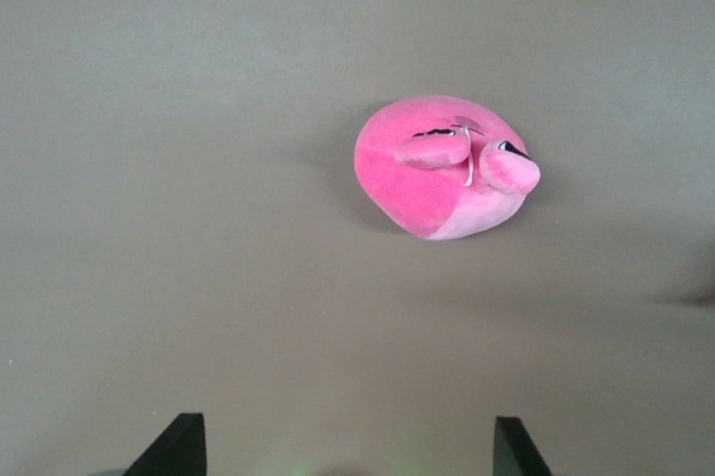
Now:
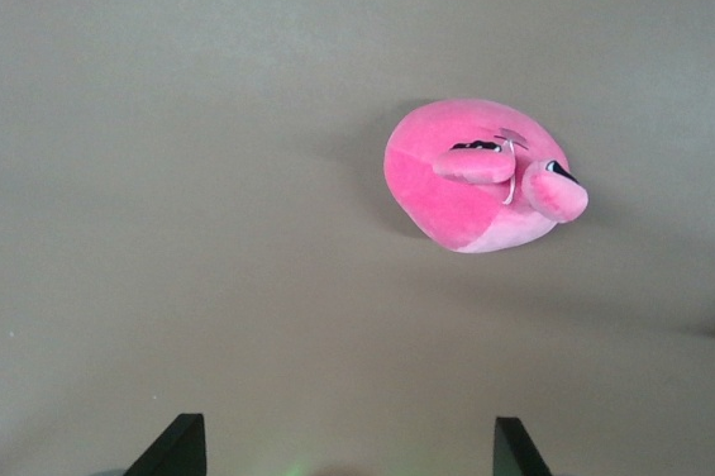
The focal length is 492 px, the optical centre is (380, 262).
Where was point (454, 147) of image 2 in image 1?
[413, 136]
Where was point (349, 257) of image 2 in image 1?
[331, 257]
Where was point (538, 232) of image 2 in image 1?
[503, 212]
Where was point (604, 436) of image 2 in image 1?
[592, 411]
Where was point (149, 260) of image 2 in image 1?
[141, 276]
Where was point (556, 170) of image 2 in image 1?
[508, 148]
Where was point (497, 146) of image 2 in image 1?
[452, 131]
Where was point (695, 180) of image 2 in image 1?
[648, 155]
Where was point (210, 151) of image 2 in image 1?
[191, 166]
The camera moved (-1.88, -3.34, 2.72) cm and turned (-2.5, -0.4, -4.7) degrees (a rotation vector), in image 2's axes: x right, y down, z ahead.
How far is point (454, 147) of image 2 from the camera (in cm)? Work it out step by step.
Match in image 1: (413, 136)
Lens distortion: small
Corrected for the turn = (413, 136) rotated by (2.5, 0.4, 4.7) degrees = (428, 116)
Parallax in y = 116 - 147 = -31 px
Pixels from centre = 116 - 262 = -146 px
Depth = (focal length × move down - pixels from centre × move ahead) / parallax = (492 × (-3.34) - (-146) × 2.72) / (-31) = (-1643.28 - (-397.12)) / (-31) = -1246.16 / (-31) = 40.2 cm
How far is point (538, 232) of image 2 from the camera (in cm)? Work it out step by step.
Match in image 1: (503, 212)
Lens distortion: small
Corrected for the turn = (503, 212) rotated by (2.5, 0.4, 4.7) degrees = (512, 201)
Parallax in y = 201 - 232 = -31 px
Pixels from centre = 201 - 262 = -61 px
Depth = (focal length × move down - pixels from centre × move ahead) / parallax = (492 × (-3.34) - (-61) × 2.72) / (-31) = (-1643.28 - (-165.92)) / (-31) = -1477.36 / (-31) = 47.7 cm
